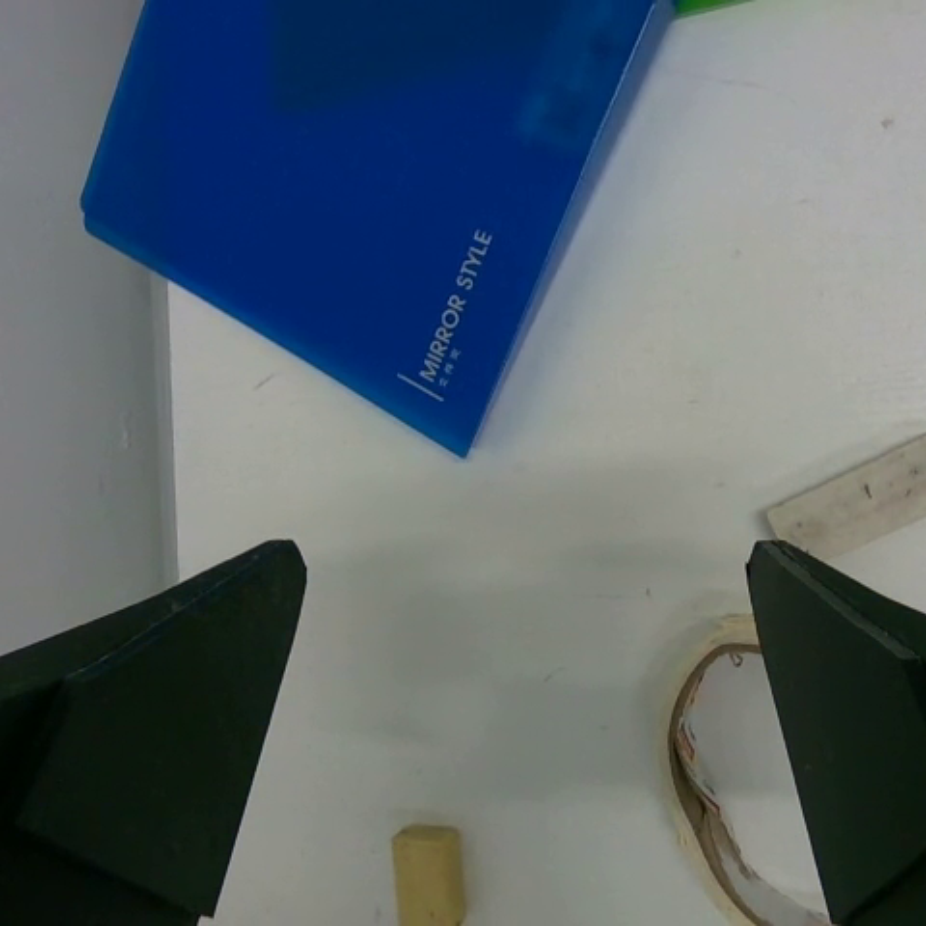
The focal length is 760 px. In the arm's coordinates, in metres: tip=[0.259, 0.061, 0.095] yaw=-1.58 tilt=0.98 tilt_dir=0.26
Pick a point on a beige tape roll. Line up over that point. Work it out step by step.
Beige tape roll: pixel (743, 896)
Where the gripper would land: (650, 535)
Gap right in the picture ≈ 0.028 m
Gap up in the picture ≈ -0.112 m
Picture right, in the arm's axes = (cos(yaw), sin(yaw)) = (cos(-1.58), sin(-1.58)) = (-0.009, -1.000)
Picture up, in the arm's axes = (-sin(yaw), cos(yaw)) = (1.000, -0.009)
Move = gap right · picture right + gap up · picture up = 0.028 · (-0.009, -1.000) + (-0.112) · (1.000, -0.009) = (-0.112, -0.027) m
Goal = tip + move = (0.259, 0.061) + (-0.112, -0.027) = (0.147, 0.034) m
Length of the move = √((-0.112)² + (-0.027)²) = 0.115 m
Lined up before moving (within 0.02 m)? 0.115 ≥ 0.02, so no
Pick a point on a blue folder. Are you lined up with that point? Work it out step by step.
Blue folder: pixel (357, 174)
Where the gripper would land: (650, 535)
Gap right in the picture ≈ -0.104 m
Gap up in the picture ≈ 0.130 m
Picture right, in the arm's axes = (cos(yaw), sin(yaw)) = (cos(-1.58), sin(-1.58)) = (-0.009, -1.000)
Picture up, in the arm's axes = (-sin(yaw), cos(yaw)) = (1.000, -0.009)
Move = gap right · picture right + gap up · picture up = -0.104 · (-0.009, -1.000) + 0.130 · (1.000, -0.009) = (0.131, 0.103) m
Goal = tip + move = (0.259, 0.061) + (0.131, 0.103) = (0.390, 0.164) m
Length of the move = √(0.131² + 0.103²) = 0.167 m
Lined up (within 0.02 m)? 0.167 ≥ 0.02, so no
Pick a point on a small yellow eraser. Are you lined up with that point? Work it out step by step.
Small yellow eraser: pixel (425, 849)
Where the gripper would land: (650, 535)
Gap right in the picture ≈ -0.079 m
Gap up in the picture ≈ -0.110 m
Picture right, in the arm's axes = (cos(yaw), sin(yaw)) = (cos(-1.58), sin(-1.58)) = (-0.009, -1.000)
Picture up, in the arm's axes = (-sin(yaw), cos(yaw)) = (1.000, -0.009)
Move = gap right · picture right + gap up · picture up = -0.079 · (-0.009, -1.000) + (-0.110) · (1.000, -0.009) = (-0.109, 0.080) m
Goal = tip + move = (0.259, 0.061) + (-0.109, 0.080) = (0.150, 0.141) m
Length of the move = √((-0.109)² + 0.080²) = 0.135 m
Lined up (within 0.02 m)? 0.135 ≥ 0.02, so no
